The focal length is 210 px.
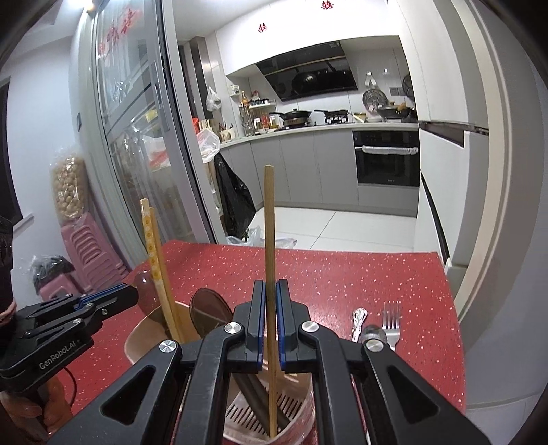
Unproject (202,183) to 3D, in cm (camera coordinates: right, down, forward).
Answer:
(-17.8, -13.7, 54.2)

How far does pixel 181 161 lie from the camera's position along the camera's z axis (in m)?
0.482

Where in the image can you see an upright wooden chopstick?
(269, 223)

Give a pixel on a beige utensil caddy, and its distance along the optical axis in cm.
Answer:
(132, 337), 14.4 cm

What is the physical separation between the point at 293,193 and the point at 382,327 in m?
1.863

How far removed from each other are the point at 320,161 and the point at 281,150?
1.293ft

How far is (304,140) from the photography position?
1.681 m

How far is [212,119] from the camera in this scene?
2059 mm

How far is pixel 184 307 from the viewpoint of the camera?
0.172 meters

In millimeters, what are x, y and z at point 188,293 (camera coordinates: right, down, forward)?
(-160, 119, 392)

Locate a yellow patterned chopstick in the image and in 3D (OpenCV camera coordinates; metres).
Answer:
(147, 233), at (-0.111, -0.001, 0.172)

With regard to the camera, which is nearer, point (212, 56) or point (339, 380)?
point (339, 380)

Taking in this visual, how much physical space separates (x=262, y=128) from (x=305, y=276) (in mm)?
2179

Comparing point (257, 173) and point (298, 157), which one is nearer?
point (298, 157)

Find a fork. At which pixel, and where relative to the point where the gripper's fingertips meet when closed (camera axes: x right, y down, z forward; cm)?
(390,318), offset (16.9, 8.1, 11.1)

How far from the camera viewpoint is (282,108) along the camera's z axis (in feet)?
6.717

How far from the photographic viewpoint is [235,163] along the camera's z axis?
1.960m

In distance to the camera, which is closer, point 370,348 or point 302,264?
point 370,348

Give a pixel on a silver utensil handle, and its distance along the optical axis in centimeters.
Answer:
(359, 320), 25.7 centimeters

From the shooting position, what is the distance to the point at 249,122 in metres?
2.095

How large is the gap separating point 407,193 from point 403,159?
27.4 centimetres

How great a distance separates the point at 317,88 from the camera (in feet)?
5.627
